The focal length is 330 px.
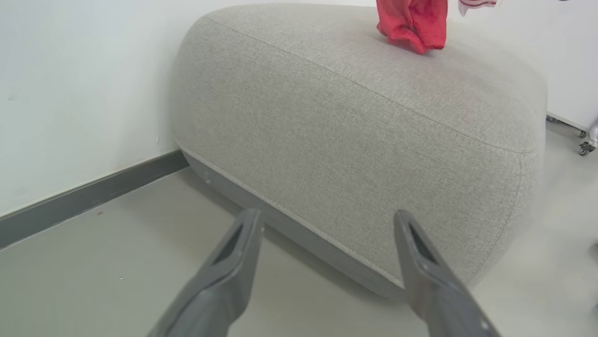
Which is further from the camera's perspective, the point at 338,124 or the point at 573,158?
the point at 573,158

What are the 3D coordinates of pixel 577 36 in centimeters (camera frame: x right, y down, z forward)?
(119.3, -57.5, 135.3)

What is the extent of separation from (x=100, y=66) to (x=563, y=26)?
5.679 ft

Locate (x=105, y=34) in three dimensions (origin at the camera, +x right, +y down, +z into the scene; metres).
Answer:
(-0.266, -0.184, 0.487)

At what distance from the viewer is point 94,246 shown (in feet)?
1.690

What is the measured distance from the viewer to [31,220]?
1.641 ft

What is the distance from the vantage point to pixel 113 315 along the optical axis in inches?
16.86

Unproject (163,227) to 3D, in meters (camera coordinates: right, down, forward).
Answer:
(-0.233, 0.102, 0.576)

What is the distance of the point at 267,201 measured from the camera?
0.507m

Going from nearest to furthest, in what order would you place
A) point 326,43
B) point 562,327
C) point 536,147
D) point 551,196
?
1. point 536,147
2. point 326,43
3. point 562,327
4. point 551,196

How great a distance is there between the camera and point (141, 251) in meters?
0.524

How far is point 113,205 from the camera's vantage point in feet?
1.950

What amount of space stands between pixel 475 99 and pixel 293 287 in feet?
1.256

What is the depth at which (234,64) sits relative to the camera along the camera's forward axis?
1.556ft

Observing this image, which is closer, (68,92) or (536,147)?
(536,147)

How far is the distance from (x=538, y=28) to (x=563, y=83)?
0.275m

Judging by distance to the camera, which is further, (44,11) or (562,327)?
(562,327)

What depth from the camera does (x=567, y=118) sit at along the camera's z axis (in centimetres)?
147.2

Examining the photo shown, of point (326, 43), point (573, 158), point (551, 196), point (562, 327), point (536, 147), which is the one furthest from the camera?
point (573, 158)

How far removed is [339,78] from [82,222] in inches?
18.49

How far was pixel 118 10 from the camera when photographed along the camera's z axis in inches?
19.16

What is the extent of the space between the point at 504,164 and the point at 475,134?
0.150 ft

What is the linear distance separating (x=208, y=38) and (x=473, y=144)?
0.386 meters
